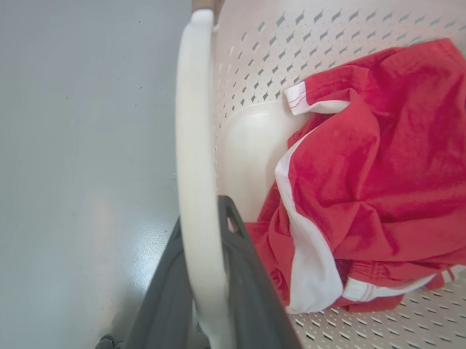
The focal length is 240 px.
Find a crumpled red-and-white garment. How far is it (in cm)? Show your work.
Position in the image: (389, 169)
Opposite edges: (366, 56), (407, 292)
Span in pixels = √((407 − 366)² + (292 − 56)²) = 240 px
Real span ≈ 17.1 cm
Depth = focal length × real span / span in pixels = 240 × 17.1 / 240 = 17.1 cm
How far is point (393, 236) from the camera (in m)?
0.146
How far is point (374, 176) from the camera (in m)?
0.163
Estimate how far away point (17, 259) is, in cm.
37.1
